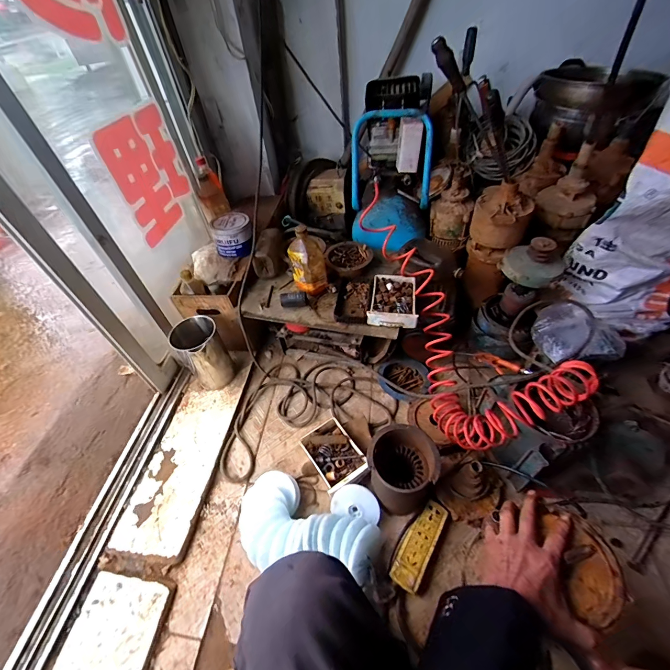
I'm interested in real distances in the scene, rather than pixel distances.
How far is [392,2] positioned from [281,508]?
5.730ft

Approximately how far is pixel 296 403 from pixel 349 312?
1.096 ft

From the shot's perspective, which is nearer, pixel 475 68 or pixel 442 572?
pixel 442 572

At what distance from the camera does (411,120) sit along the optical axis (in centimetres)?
106.0

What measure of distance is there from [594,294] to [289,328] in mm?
974

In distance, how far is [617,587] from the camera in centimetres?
45.3

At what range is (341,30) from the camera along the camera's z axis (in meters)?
1.366

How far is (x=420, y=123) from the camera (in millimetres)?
1046

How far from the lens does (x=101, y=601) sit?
2.472 feet

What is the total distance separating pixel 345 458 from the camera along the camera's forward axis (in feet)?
2.896

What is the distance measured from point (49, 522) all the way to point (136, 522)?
0.755 ft

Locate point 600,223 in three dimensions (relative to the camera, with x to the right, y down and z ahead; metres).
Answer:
(0.736, -0.310, 0.927)

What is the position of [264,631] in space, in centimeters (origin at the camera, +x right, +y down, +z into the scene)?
(-6.0, 25.1, 28.4)

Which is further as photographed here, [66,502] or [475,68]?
[475,68]

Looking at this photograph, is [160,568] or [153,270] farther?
[153,270]

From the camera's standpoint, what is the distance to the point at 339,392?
105.6cm

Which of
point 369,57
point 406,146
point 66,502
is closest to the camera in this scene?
point 66,502

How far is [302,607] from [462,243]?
3.839 feet

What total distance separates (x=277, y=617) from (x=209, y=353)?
0.815m

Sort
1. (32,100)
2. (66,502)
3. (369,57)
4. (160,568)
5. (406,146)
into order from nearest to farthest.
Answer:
(32,100)
(160,568)
(66,502)
(406,146)
(369,57)

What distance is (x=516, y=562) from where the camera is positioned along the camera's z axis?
441 mm

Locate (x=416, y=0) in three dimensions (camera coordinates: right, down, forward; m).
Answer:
(0.300, -1.228, 1.226)

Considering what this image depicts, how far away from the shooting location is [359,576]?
694 millimetres
